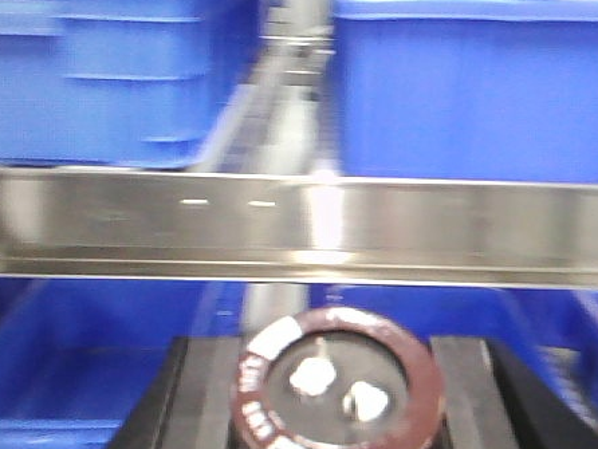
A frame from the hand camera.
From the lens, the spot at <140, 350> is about 126 cm away.
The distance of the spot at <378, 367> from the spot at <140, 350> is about 122 cm.
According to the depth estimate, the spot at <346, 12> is 52 cm from the camera.
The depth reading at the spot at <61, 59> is 58 cm.
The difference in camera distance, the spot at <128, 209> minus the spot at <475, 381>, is 47 cm.
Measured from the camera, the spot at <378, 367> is 10 cm away.
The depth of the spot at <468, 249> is 58 cm.
